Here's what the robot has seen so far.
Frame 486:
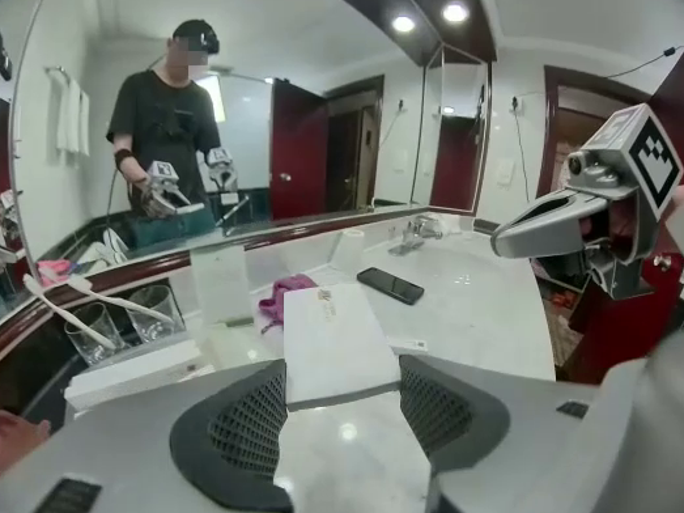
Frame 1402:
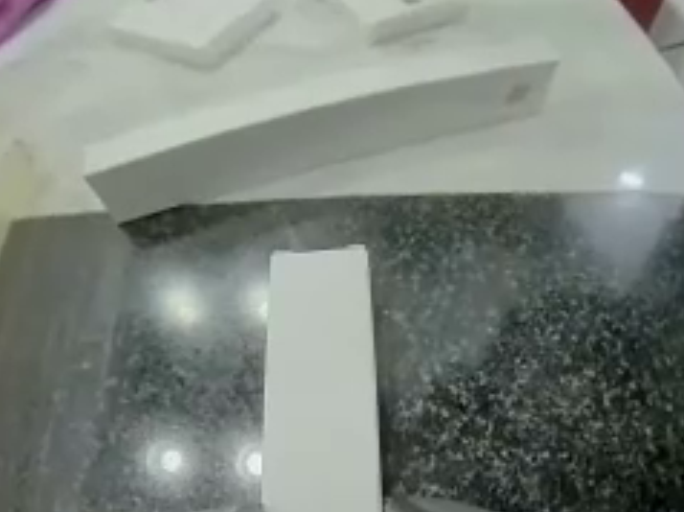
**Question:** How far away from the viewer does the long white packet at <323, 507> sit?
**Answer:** ~113 millimetres.

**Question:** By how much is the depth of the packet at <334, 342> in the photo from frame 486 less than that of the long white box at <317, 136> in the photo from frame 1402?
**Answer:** 38 millimetres.

